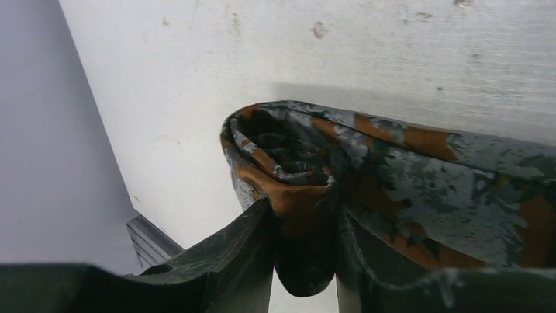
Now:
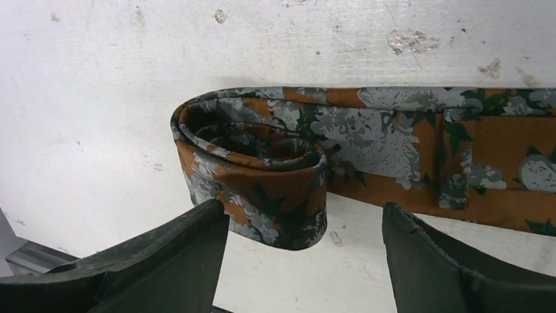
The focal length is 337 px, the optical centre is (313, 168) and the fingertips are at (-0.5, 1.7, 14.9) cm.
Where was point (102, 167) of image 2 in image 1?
[196, 169]
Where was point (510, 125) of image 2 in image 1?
out of view
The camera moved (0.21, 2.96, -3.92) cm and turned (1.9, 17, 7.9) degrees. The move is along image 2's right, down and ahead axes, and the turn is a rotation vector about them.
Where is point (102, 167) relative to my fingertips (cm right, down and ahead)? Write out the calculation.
In image 1: (196, 169)
Lens distortion: small
With the camera's turn undone = (196, 169) rotated by (-1.9, -17, -7.9) degrees = (69, 208)
Disparity in y = 208 − 167 = 41 px
Pixels from centre = 208 − 168 = 40 px
Depth = (focal length × move down − pixels from centre × move ahead) ÷ disparity = (337 × 2.96 − 40 × (-3.92)) ÷ 41 = (997.52 − (-156.8)) ÷ 41 = 1154.32 ÷ 41 = 28.2 cm
Right of the camera ≈ -17.8 cm
Down from the camera ≈ -0.1 cm
Offset = (right, down, depth) − fingertips = (-17.8, -0.1, 28.2) − (-0.5, 1.7, 14.9) = (-17.3, -1.8, 13.3) cm
Would closing now pinch that exact spot? no
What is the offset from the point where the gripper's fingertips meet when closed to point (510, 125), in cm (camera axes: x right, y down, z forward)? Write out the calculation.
In image 1: out of view, so can't triangulate
Depth by eye ≈ 13.7 cm
Right of the camera = (x − centre x) × depth ÷ focal length = (510 − 313) × 13.7 ÷ 337 = 8.0 cm
Down from the camera = (y − centre y) × depth ÷ focal length = (125 − 168) × 13.7 ÷ 337 = -1.7 cm
Offset = (right, down, depth) − fingertips = (8.0, -1.7, 13.7) − (-0.5, 1.7, 14.9) = (8.5, -3.4, -1.2) cm
Would closing now pinch that exact spot? no
